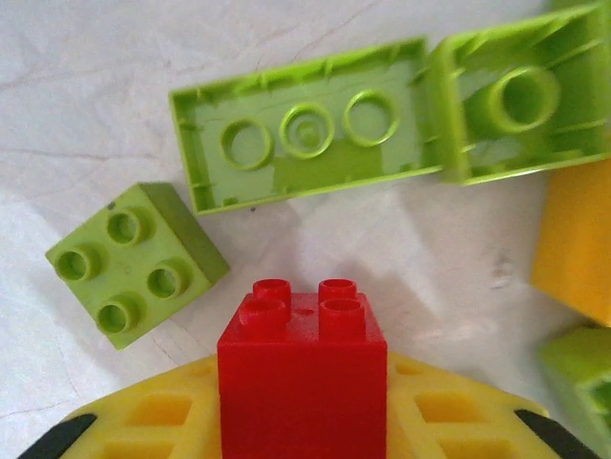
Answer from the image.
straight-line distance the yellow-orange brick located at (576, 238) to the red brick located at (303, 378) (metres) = 0.07
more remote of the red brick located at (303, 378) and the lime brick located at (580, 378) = lime brick
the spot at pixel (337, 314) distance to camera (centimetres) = 7
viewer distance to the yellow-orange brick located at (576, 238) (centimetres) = 9
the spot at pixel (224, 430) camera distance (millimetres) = 64
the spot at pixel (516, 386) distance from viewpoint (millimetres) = 109
